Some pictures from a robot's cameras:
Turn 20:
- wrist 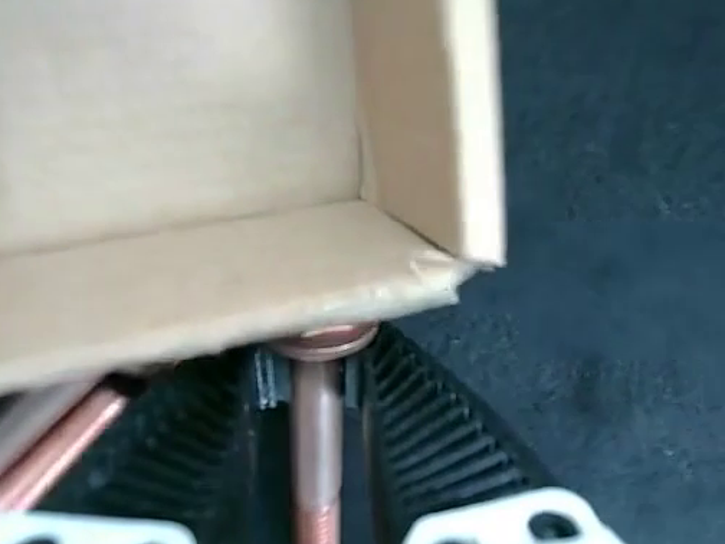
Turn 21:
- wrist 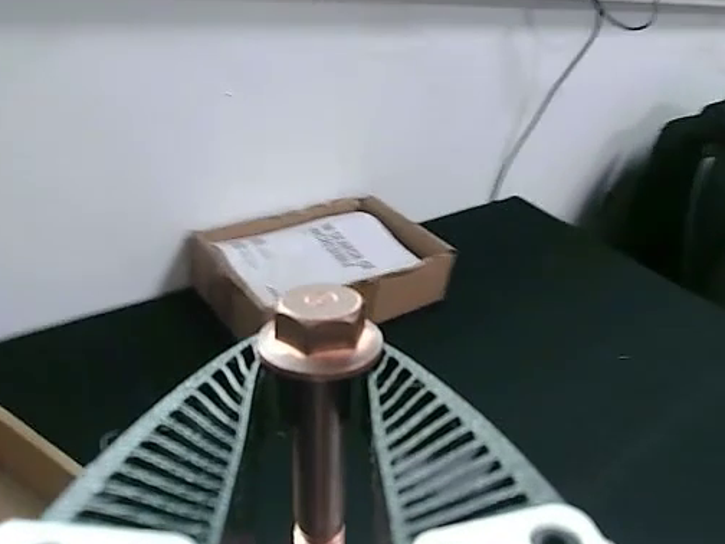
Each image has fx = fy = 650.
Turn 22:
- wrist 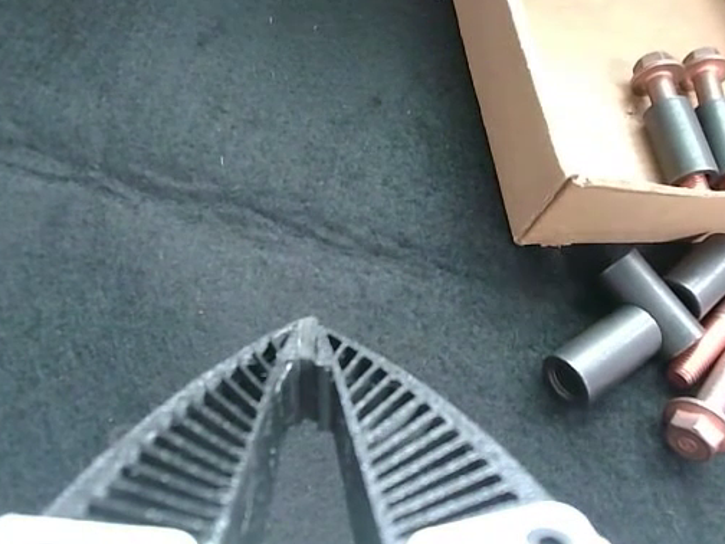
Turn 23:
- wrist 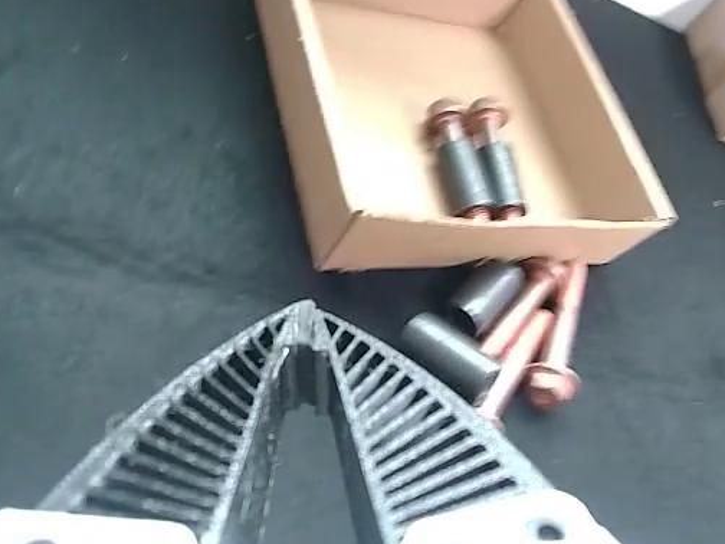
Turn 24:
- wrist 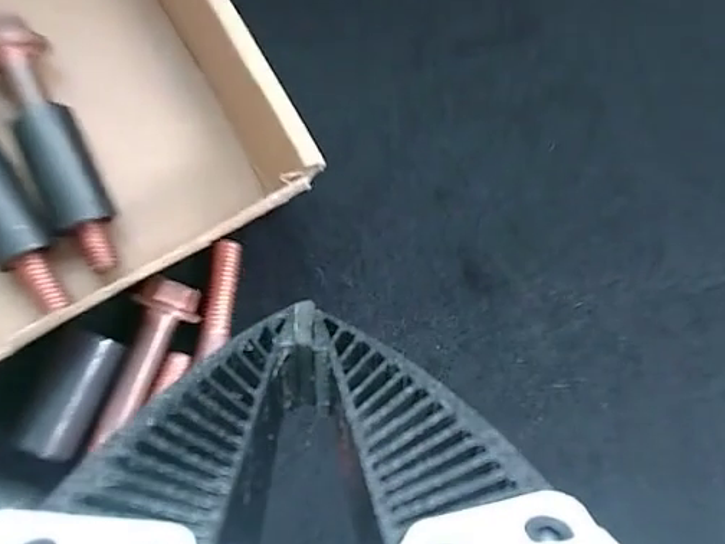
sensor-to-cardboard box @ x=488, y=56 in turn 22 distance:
0.228 m
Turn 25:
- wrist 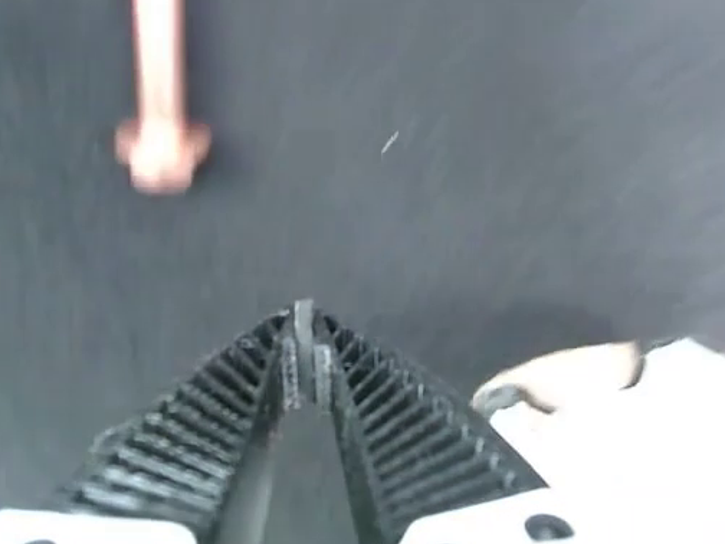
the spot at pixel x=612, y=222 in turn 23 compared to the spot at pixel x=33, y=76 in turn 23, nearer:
the spot at pixel x=33, y=76 in turn 23
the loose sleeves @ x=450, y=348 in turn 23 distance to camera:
0.229 m
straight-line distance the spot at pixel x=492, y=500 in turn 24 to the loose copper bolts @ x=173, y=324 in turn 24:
0.110 m
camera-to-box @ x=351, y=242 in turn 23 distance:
0.222 m
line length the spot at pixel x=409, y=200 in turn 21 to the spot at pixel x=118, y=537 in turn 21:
0.658 m
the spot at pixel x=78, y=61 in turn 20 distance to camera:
0.109 m
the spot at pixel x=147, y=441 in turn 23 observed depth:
0.090 m
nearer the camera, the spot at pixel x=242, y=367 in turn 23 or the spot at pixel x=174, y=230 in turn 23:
the spot at pixel x=242, y=367 in turn 23
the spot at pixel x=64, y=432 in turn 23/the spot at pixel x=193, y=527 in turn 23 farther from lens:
the spot at pixel x=64, y=432 in turn 23
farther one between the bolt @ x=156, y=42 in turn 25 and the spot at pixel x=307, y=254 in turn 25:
the spot at pixel x=307, y=254 in turn 25
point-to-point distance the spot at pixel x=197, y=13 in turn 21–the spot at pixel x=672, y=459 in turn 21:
0.466 m
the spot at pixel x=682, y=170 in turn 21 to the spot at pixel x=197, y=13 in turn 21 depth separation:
0.470 m
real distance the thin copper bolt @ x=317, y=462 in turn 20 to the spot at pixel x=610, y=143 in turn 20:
0.083 m
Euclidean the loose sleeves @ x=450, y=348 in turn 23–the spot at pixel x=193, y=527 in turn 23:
0.156 m
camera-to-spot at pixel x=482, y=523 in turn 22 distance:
0.079 m
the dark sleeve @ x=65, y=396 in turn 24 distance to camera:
0.160 m
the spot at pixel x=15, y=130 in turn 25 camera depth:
0.151 m
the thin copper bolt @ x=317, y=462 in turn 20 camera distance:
0.124 m
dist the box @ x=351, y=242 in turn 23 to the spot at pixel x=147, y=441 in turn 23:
0.138 m
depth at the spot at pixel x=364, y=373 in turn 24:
0.112 m
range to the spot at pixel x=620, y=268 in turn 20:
0.135 m
